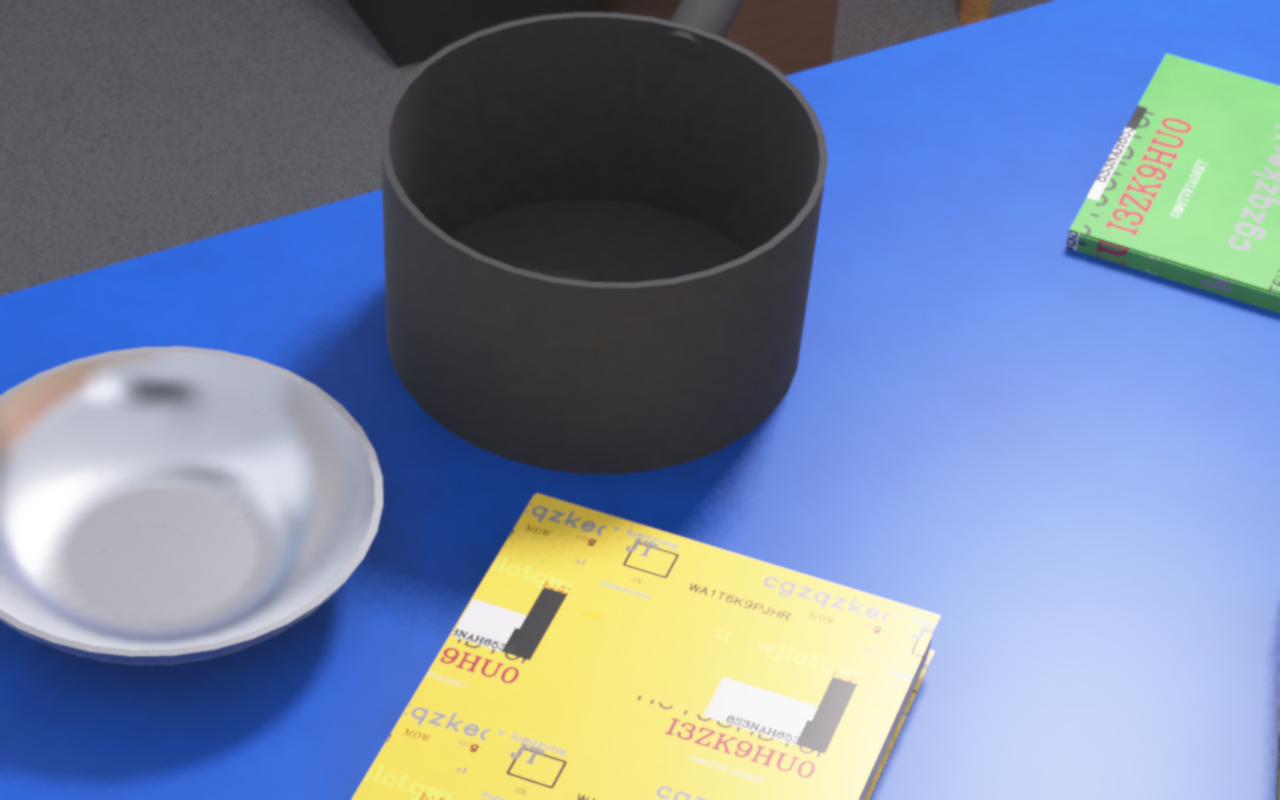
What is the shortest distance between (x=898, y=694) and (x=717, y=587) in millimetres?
80

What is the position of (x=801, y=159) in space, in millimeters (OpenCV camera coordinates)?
(63, -94, 1333)

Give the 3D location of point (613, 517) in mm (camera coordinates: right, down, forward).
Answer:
(-10, 43, 1254)

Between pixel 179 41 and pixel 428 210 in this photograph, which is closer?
pixel 428 210

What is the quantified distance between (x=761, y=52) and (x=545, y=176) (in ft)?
4.93

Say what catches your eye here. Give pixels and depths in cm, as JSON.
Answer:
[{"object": "pot", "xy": [600, 200], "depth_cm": 141.6}]

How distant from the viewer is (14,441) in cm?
126.5

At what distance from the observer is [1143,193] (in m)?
1.43

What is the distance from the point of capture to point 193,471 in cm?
128.3

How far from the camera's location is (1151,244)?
1.41 m

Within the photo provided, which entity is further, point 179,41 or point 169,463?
point 179,41

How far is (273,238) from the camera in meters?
1.39

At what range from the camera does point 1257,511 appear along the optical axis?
130.3 centimetres

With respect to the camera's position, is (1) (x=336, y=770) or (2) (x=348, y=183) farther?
(2) (x=348, y=183)

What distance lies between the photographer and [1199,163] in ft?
4.75

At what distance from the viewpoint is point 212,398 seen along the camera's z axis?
1.29m

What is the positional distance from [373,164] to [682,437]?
5.401 feet

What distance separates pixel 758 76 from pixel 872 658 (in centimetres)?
26.0
